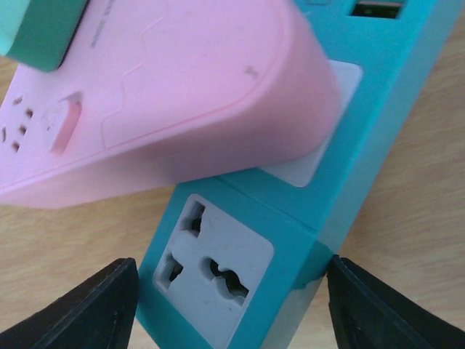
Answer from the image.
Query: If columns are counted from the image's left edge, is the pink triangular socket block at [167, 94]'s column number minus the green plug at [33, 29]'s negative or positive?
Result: positive
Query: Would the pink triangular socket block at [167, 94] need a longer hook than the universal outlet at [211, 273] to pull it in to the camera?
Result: no
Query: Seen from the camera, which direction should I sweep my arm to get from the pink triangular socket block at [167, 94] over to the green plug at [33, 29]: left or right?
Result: left
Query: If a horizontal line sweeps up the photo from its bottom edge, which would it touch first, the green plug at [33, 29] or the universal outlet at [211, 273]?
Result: the universal outlet
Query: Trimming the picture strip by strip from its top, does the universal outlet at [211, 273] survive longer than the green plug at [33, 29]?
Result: yes
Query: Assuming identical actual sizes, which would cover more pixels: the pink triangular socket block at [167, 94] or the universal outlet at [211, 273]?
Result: the pink triangular socket block
